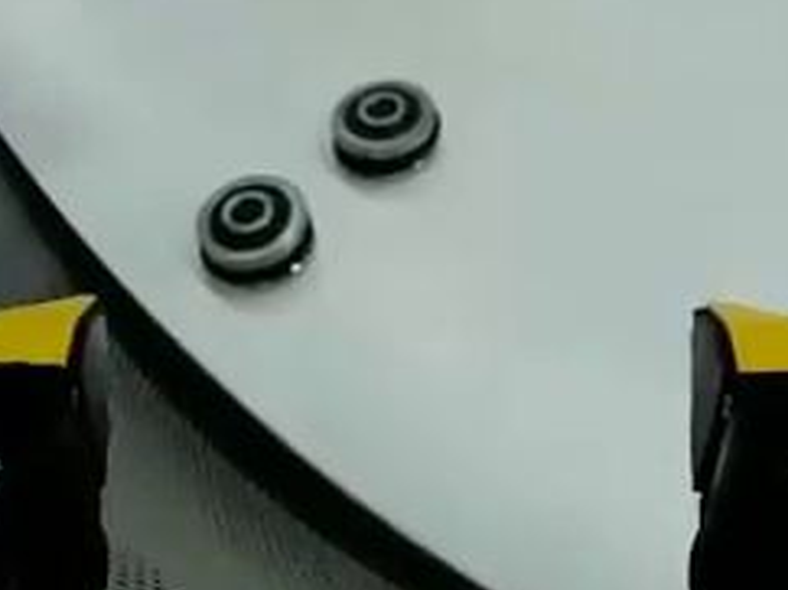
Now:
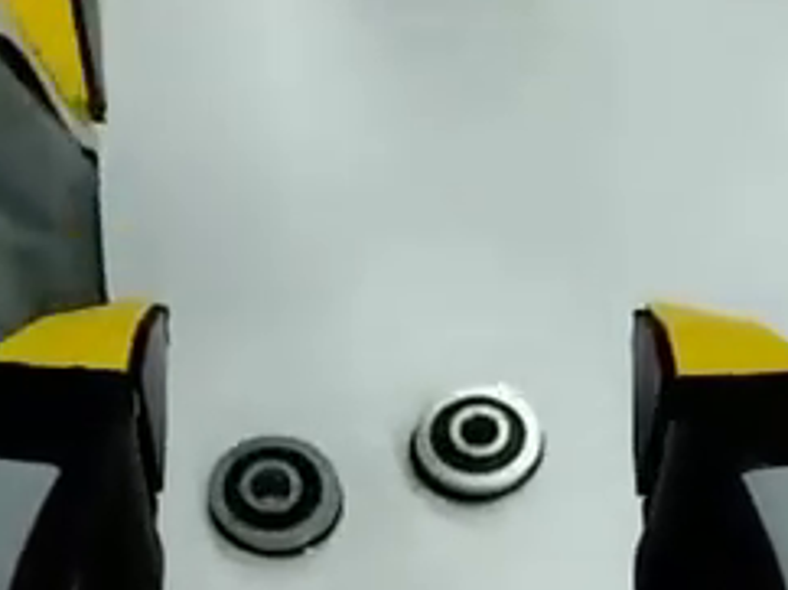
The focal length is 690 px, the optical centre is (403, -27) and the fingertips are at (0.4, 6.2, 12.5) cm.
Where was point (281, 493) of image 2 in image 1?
[258, 217]
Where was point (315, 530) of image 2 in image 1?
[294, 240]
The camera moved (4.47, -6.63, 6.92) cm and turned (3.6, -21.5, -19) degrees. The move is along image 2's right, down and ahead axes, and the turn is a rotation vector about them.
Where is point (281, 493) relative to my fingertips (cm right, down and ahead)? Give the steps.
In image 1: (258, 217)
Lens distortion: too large to triangulate
Estimated depth ≈ 16.4 cm
Right of the camera ≈ -3.7 cm
Down from the camera ≈ 15.8 cm
From the fingertips = (right, down, depth) - fingertips = (-3.7, 15.8, 16.4) - (0.4, 6.2, 12.5) = (-4.1, 9.6, 3.9) cm
Is that point where the fingertips would close? no
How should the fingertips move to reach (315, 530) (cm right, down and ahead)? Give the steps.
In image 1: (294, 240)
Lens distortion: too large to triangulate
Estimated depth ≈ 15.4 cm
Right of the camera ≈ -2.6 cm
Down from the camera ≈ 16.5 cm
From the fingertips = (right, down, depth) - fingertips = (-2.6, 16.5, 15.4) - (0.4, 6.2, 12.5) = (-3.0, 10.3, 2.9) cm
Is that point where the fingertips would close? no
